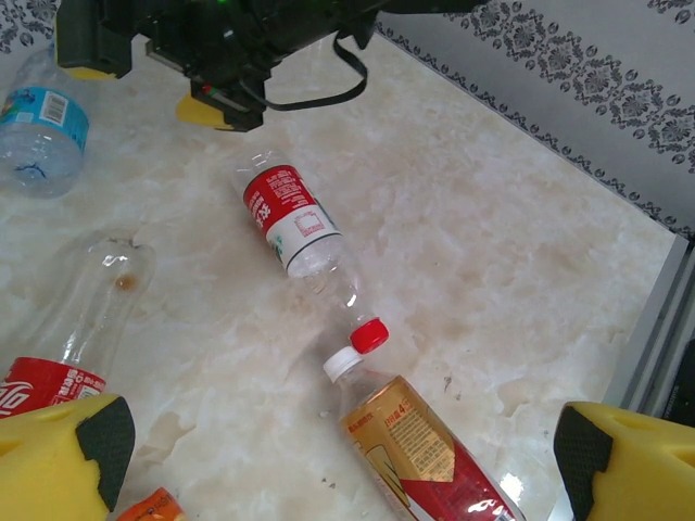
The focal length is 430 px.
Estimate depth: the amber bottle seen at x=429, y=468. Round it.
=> Close to 29 cm.
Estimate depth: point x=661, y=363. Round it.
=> Close to 45 cm.
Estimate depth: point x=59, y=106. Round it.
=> Close to 40 cm.
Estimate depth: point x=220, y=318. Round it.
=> Close to 39 cm.
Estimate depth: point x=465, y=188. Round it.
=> Close to 53 cm.
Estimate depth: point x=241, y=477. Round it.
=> Close to 33 cm.
